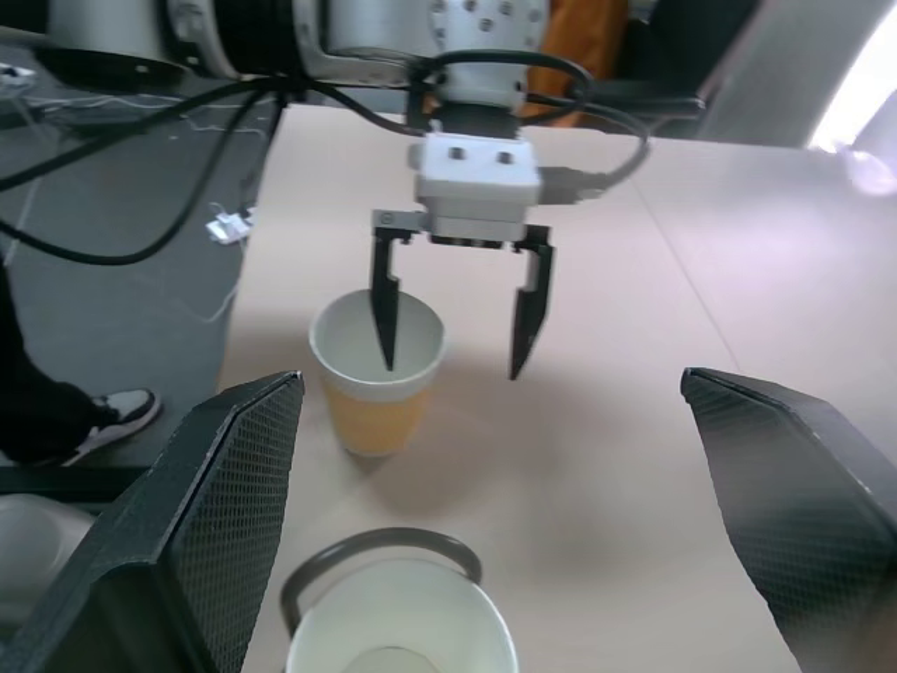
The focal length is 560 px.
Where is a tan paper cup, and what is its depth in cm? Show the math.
Position in the image: (374, 403)
Edges: (324, 387), (442, 353)
Size in the image = √((442 − 324)² + (387 − 353)²) = 123 px
Real size ≈ 6.4 cm
Distance from the camera = focal length × real size ÷ size in the image = 560 × 6.4 ÷ 123 = 29.1 cm
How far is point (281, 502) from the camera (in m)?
0.089
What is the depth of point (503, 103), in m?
0.261
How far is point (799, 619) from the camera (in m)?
0.071
